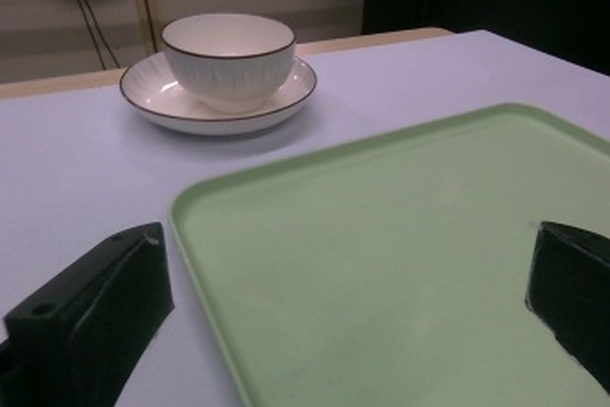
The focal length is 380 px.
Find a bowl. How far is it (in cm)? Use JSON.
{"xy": [235, 37], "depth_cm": 37.2}
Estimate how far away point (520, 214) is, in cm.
27.6
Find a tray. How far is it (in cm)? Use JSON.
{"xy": [357, 245], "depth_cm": 24.1}
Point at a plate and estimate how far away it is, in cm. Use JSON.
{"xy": [154, 92], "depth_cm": 37.2}
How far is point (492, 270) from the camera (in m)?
0.23
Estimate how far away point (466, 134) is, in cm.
35.8
